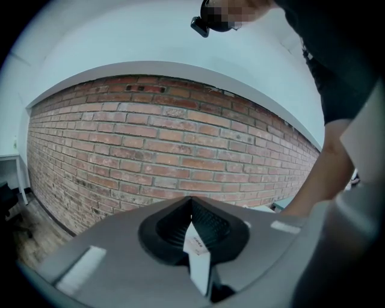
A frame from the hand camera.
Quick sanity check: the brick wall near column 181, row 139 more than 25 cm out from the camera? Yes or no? yes
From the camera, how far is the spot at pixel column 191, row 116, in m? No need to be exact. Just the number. 0.42
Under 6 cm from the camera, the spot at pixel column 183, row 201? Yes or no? no
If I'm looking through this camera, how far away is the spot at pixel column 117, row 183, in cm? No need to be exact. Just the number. 37
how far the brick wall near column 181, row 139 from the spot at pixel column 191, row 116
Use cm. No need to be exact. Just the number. 12
